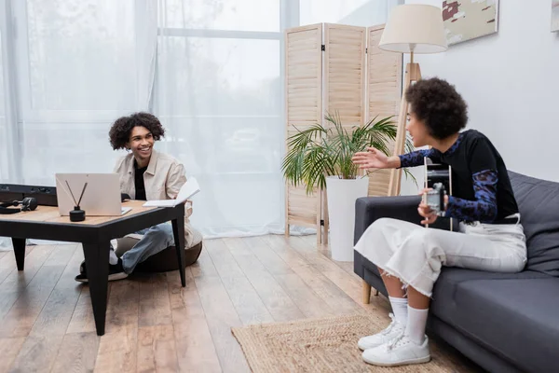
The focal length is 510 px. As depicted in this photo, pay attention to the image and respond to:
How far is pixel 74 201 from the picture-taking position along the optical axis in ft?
8.05

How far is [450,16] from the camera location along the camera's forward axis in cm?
341

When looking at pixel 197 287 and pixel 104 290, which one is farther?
pixel 197 287

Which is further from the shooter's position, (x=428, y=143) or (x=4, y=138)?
(x=4, y=138)

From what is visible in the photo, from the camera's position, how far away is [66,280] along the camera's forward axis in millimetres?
3133

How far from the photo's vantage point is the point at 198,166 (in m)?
4.25

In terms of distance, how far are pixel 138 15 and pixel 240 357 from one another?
2.90 meters

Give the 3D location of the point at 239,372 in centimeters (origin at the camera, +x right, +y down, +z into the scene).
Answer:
(-15, 70, 194)

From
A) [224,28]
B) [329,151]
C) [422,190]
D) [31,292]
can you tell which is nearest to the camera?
[422,190]

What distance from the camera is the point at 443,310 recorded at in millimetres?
1914

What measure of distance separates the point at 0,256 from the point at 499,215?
11.0 ft

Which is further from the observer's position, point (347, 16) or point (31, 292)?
point (347, 16)

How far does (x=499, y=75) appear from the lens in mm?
3000

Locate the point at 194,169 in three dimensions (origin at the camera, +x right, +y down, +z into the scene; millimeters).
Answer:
(-705, -143, 4242)

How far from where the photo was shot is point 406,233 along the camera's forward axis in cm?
208

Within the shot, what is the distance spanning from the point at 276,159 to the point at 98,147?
1454mm

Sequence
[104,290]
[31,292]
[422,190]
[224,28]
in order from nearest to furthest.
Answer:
[422,190], [104,290], [31,292], [224,28]

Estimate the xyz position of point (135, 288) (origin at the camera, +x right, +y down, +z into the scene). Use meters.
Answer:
(-0.84, 0.59, 2.97)

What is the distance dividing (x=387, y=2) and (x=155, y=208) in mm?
2865

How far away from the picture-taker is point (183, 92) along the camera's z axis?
4121mm

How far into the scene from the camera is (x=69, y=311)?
2590mm

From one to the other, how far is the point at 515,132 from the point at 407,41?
31.6 inches

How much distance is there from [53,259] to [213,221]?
1280 mm
